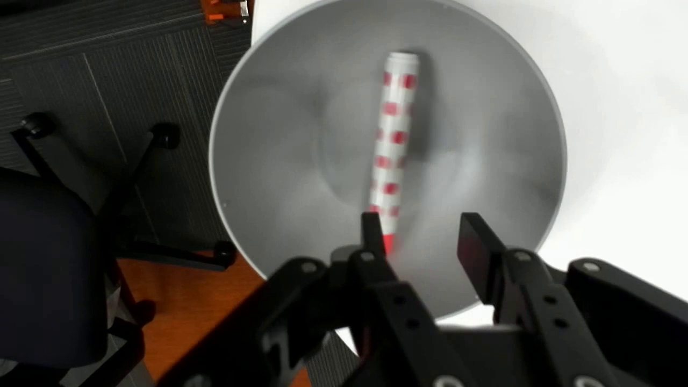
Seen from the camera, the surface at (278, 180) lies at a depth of 23 centimetres.
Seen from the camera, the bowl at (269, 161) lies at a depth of 23 centimetres.
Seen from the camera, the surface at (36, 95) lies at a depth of 110 centimetres.
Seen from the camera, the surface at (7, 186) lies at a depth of 68 centimetres.
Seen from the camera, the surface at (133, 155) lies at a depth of 113 centimetres.
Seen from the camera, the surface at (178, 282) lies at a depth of 125 centimetres.
